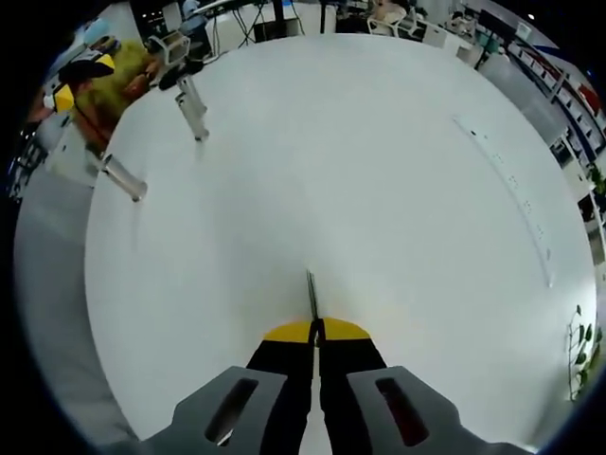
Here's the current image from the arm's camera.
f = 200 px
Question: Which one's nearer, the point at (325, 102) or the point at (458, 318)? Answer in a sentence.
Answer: Between the point at (325, 102) and the point at (458, 318), the one that comes first in depth is the point at (458, 318).

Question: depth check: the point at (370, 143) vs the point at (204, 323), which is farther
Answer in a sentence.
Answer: Of the point at (370, 143) and the point at (204, 323), the one farther from the camera is the point at (370, 143).

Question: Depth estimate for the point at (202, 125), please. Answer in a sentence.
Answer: Relative to the camera, the point at (202, 125) sits at a depth of 167 mm.

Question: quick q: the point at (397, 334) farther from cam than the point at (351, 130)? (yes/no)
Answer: No

